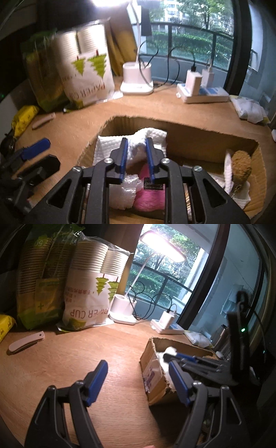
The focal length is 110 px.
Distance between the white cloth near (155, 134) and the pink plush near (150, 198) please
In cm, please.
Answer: 8.0 cm
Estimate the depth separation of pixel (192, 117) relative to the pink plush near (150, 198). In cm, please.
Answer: 14.2 cm
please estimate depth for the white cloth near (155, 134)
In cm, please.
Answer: 13.0 cm
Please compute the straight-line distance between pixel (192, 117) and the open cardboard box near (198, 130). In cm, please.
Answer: 12.4 cm
